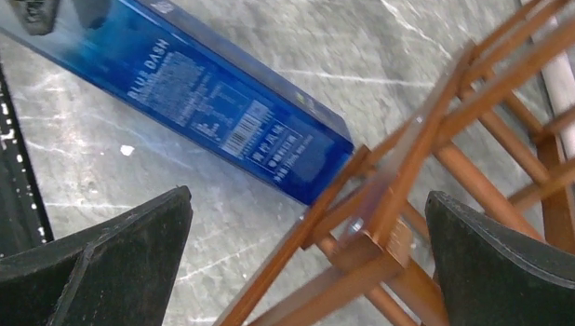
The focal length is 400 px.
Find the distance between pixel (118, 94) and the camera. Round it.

~25 centimetres

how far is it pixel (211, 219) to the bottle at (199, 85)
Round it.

~14 centimetres

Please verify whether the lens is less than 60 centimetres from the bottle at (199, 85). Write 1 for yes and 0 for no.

1

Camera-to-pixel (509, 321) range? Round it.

~8 centimetres

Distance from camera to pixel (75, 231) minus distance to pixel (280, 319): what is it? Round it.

~18 centimetres

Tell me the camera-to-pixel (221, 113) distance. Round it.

~26 centimetres

